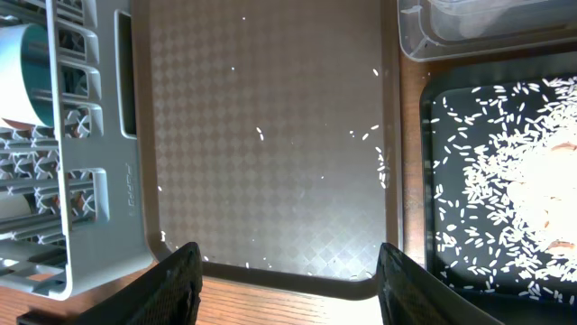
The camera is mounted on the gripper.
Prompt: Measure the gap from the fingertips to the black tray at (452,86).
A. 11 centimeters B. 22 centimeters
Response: B. 22 centimeters

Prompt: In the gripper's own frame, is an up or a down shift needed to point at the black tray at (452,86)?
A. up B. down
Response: A. up

